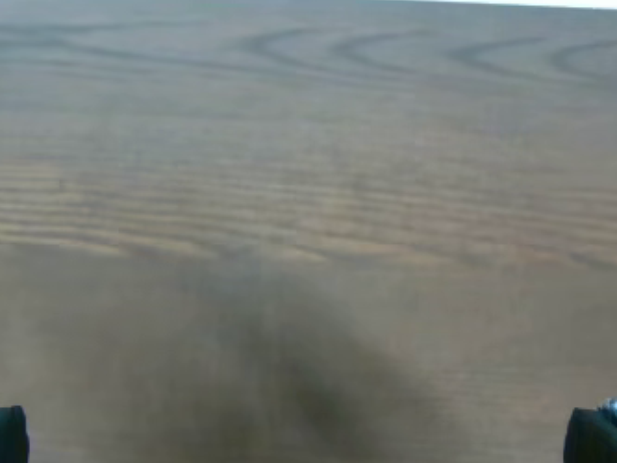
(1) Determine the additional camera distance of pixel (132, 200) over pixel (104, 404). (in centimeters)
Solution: 9.8 cm
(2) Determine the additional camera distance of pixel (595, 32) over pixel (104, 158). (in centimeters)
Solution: 14.8 cm
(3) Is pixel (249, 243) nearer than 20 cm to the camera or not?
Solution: no
